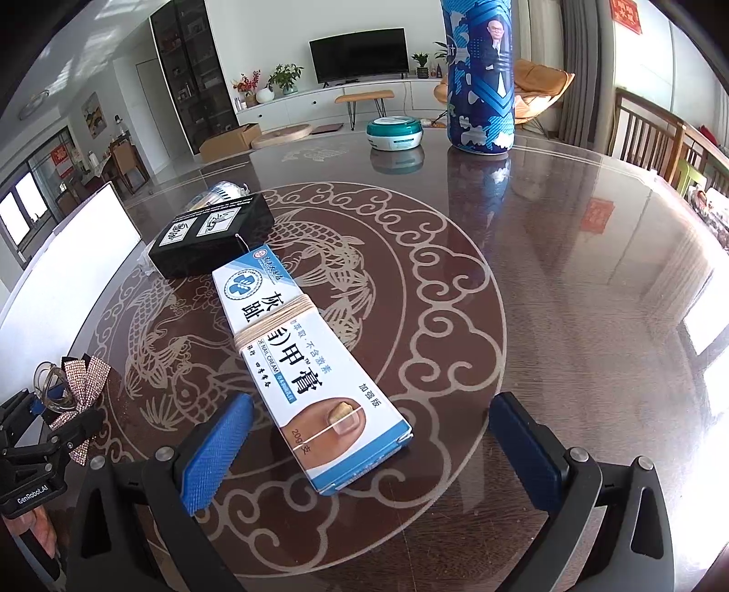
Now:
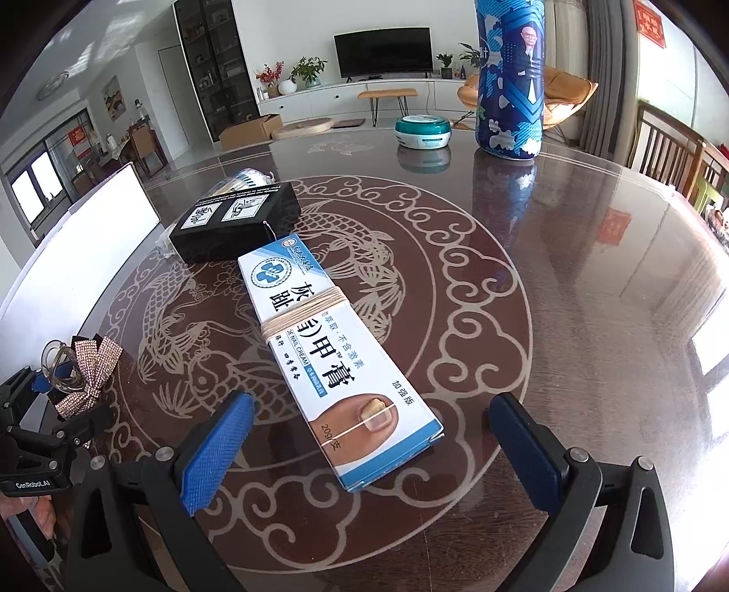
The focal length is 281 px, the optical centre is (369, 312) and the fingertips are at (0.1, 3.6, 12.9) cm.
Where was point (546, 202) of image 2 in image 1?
[526, 196]
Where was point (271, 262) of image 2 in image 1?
[243, 274]
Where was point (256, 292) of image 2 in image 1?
[229, 304]
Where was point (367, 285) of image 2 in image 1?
[338, 290]
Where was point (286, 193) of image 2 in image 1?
[258, 204]
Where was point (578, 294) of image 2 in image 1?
[556, 285]
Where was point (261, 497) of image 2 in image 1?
[245, 503]
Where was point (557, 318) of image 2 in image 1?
[532, 311]
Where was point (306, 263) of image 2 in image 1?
[276, 273]
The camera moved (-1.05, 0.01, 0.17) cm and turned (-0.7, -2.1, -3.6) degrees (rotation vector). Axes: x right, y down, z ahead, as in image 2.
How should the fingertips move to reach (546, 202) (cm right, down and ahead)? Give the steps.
In image 1: (526, 196)
Lens distortion: too large to triangulate
Estimated depth ≈ 21.2 cm
Right of the camera ≈ 16.7 cm
Down from the camera ≈ -10.4 cm
Offset = (right, down, depth) − fingertips = (16.7, -10.4, 21.2) − (0.1, 3.6, 12.9) = (16.6, -14.0, 8.3) cm
Between the fingers? no
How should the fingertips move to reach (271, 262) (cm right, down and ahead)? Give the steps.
In image 1: (243, 274)
Lens distortion: too large to triangulate
Estimated depth ≈ 15.2 cm
Right of the camera ≈ -5.6 cm
Down from the camera ≈ -2.9 cm
Offset = (right, down, depth) − fingertips = (-5.6, -2.9, 15.2) − (0.1, 3.6, 12.9) = (-5.7, -6.5, 2.3) cm
Between the fingers? no
